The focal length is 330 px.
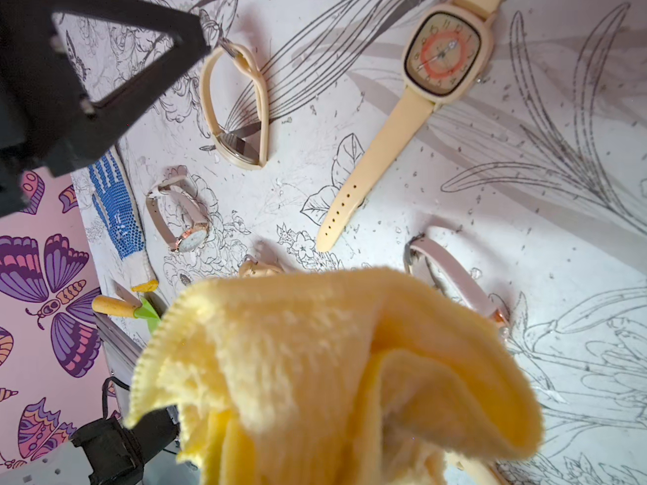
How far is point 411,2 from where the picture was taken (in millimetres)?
149

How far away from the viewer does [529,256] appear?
0.515 ft

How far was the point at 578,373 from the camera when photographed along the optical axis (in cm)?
16.1

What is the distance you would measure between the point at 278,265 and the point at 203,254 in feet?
0.363

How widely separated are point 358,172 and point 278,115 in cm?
7.2

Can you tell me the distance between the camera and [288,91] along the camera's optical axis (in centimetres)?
20.5

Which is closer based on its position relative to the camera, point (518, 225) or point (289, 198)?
point (518, 225)

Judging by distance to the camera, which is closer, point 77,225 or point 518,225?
point 518,225

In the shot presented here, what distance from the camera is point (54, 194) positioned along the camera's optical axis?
1.880 ft

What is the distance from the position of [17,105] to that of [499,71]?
0.589 feet

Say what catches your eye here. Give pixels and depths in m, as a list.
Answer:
- tabletop (605, 187): 0.133 m

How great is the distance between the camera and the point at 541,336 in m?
0.165

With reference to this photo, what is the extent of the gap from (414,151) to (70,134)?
0.497 ft

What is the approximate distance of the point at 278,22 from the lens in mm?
193

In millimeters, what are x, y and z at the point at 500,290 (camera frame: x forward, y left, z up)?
(169, -84, -21)

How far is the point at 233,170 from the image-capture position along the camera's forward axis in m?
0.261

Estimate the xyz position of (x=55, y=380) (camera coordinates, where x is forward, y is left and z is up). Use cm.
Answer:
(64.9, 54.3, -25.9)

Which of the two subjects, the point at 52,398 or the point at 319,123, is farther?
the point at 52,398
